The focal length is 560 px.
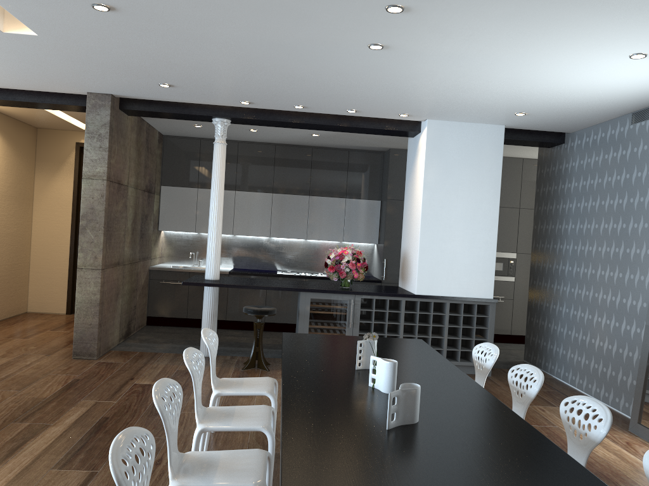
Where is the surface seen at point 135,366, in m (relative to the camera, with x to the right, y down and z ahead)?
(-2.08, 1.35, 6.17)

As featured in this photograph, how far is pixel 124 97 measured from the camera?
6.41 meters

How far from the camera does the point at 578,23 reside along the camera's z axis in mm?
3500

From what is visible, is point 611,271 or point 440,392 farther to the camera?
point 611,271

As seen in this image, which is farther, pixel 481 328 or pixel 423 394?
pixel 481 328

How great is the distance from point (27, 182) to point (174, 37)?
19.2 ft

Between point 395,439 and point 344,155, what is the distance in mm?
7168

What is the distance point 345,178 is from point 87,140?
417 cm

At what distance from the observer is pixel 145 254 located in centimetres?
830

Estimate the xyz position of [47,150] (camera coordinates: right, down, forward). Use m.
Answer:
(-4.47, -1.49, 9.08)

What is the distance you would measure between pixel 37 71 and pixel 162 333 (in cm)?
398

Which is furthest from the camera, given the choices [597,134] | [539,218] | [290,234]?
[290,234]

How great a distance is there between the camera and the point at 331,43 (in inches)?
164

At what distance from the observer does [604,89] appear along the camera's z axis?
4903 millimetres

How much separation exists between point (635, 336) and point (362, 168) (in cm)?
498

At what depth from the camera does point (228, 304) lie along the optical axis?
342 inches

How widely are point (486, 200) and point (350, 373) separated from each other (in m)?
3.84

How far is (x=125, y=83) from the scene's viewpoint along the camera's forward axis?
5.76 m

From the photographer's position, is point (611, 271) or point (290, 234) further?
point (290, 234)

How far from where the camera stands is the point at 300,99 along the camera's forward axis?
19.7 ft

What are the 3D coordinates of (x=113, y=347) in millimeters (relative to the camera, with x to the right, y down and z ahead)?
(-2630, 1309, 7015)

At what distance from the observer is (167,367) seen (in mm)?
6178

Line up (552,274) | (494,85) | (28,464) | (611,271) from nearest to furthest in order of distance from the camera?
1. (28,464)
2. (494,85)
3. (611,271)
4. (552,274)
